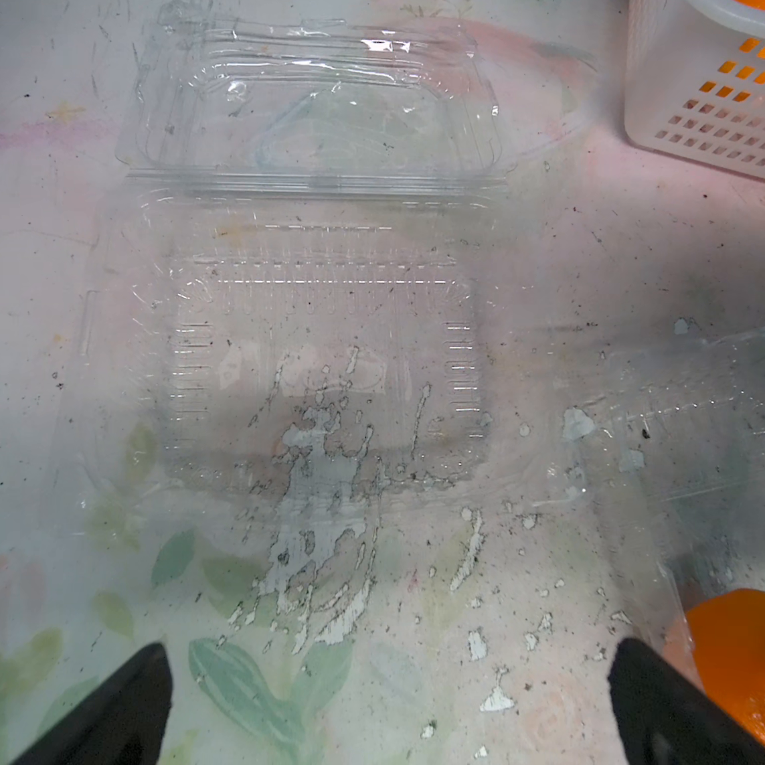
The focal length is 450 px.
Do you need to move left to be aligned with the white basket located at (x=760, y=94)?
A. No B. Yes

A

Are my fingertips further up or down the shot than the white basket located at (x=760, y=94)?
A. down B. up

A

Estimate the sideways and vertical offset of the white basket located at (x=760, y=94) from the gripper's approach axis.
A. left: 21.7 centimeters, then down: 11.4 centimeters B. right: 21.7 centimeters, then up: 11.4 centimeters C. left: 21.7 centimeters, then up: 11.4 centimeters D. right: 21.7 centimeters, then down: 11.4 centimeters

B

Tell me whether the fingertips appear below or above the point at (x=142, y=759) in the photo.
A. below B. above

B

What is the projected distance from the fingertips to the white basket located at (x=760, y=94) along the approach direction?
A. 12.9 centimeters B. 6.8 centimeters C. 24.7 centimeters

C

